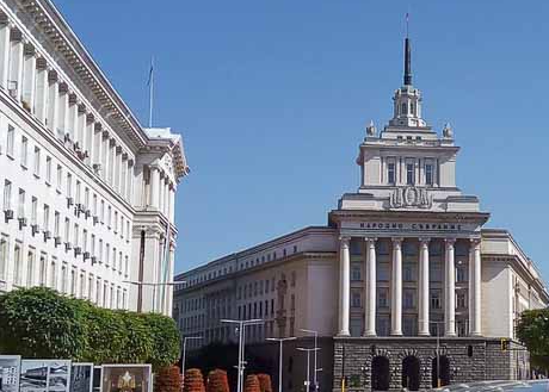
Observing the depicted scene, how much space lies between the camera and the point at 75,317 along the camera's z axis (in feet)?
134

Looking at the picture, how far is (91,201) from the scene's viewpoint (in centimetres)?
7147

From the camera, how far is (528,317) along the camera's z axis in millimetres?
31896

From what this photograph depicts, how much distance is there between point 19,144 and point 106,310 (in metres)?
10.1

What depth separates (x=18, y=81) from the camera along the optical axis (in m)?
55.2

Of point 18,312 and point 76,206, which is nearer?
point 18,312

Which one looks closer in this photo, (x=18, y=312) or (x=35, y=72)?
(x=18, y=312)

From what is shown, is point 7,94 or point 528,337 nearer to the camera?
point 528,337

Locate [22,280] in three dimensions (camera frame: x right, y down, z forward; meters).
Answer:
(-13.26, 4.48, 54.64)

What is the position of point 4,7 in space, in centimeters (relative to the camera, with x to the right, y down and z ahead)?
(-1336, -932, 5184)

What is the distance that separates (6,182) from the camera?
52.4 meters

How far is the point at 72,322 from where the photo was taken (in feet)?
133

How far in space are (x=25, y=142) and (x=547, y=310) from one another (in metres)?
33.3

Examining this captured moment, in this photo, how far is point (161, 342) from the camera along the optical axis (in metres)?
65.1

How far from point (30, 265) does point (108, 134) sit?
75.3 feet

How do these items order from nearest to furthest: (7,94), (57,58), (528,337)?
(528,337), (7,94), (57,58)

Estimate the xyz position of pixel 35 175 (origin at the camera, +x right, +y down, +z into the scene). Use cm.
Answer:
(-1314, -110, 5723)

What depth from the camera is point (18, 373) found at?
68.7ft

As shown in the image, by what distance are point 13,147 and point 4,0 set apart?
7.37 metres

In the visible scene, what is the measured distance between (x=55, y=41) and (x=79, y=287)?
1665cm

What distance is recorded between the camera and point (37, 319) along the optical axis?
3965 centimetres

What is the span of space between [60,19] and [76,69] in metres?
6.58

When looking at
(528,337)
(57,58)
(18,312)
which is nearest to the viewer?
(528,337)
